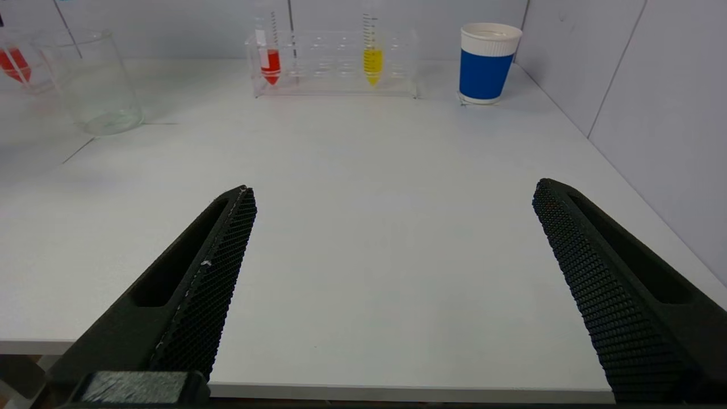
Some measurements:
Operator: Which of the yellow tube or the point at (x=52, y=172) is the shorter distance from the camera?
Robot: point at (x=52, y=172)
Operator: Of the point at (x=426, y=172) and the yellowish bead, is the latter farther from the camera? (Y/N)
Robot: no yellowish bead in view
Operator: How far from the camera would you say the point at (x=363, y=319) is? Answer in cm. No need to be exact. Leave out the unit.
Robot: 25
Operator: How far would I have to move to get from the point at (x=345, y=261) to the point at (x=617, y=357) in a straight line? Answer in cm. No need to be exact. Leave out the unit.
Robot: 22
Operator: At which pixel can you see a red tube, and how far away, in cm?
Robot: (x=271, y=63), 52 cm
